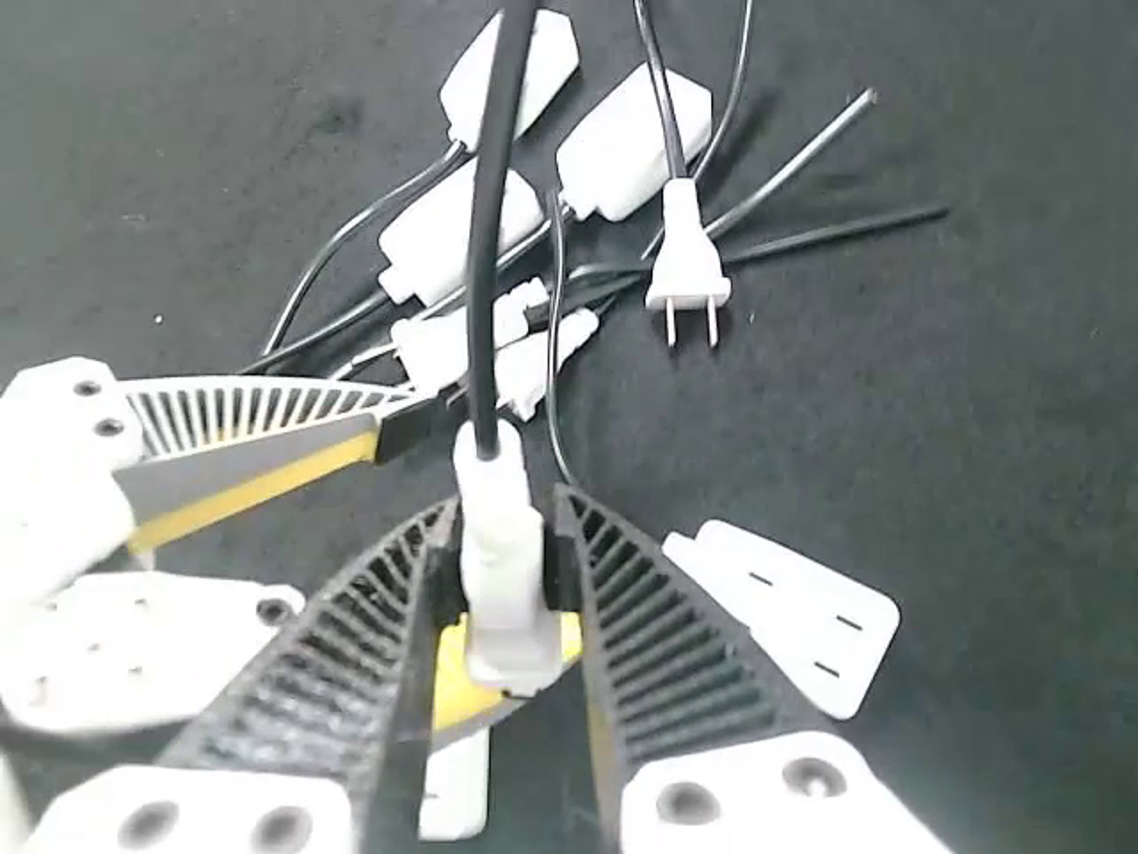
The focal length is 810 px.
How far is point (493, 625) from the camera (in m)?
0.119
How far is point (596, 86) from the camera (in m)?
0.295
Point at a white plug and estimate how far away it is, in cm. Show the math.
Location: (516, 632)
Edge pixels: (461, 560), (543, 556)
Apparent size = √((543 − 461)² + (560 − 556)²) = 82 px
True size ≈ 1.2 cm
Depth = focal length × true size ÷ apparent size = 810 × 1.2 ÷ 82 = 11.9 cm
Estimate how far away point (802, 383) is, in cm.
23.1
